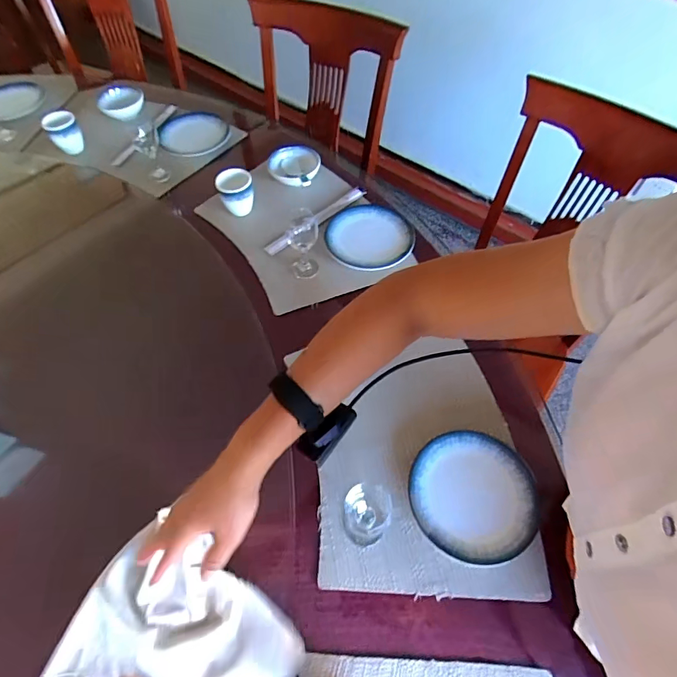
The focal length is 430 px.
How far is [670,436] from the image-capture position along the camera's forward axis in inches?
10.18

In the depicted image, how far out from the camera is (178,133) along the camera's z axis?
1093mm

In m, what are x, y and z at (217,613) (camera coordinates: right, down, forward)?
(-0.143, 0.324, 0.510)

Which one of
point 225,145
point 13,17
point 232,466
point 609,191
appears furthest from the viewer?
point 13,17

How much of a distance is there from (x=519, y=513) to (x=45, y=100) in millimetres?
1437

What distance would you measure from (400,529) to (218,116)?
3.462ft

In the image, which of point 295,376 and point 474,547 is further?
point 474,547

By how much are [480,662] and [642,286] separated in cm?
48.7

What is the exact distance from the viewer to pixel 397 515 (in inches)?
23.79

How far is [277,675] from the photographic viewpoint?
0.485 m

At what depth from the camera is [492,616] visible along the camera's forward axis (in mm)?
554

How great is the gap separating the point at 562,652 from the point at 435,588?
0.165 meters

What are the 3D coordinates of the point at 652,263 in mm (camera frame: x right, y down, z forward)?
(191, -45, 263)

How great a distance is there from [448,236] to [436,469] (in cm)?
153.4

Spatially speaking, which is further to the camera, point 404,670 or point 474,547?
point 474,547

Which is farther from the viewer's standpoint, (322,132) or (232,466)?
(322,132)

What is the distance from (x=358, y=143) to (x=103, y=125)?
1179 millimetres

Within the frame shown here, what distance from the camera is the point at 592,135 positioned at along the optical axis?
913mm

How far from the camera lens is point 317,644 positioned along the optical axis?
53.0cm

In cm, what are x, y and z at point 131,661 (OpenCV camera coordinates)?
(-22.8, 35.6, 47.6)

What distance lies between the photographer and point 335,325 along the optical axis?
16.83 inches

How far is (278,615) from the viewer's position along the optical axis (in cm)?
51.7

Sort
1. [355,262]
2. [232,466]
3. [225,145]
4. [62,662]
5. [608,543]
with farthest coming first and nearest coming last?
[225,145] → [355,262] → [62,662] → [232,466] → [608,543]
